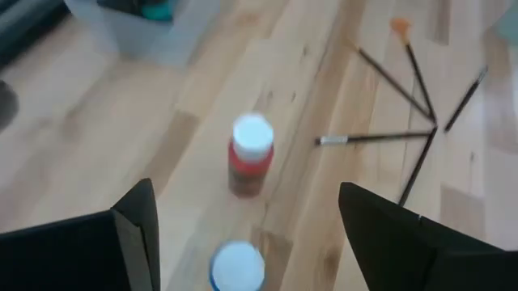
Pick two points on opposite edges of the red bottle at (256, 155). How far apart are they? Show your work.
Real size ≈ 3.2 cm
Edges: (228, 155), (273, 155)
Size in pixels = 273 − 228 = 45 px
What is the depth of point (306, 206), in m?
0.25
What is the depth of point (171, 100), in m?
0.29
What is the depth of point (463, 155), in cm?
29.4
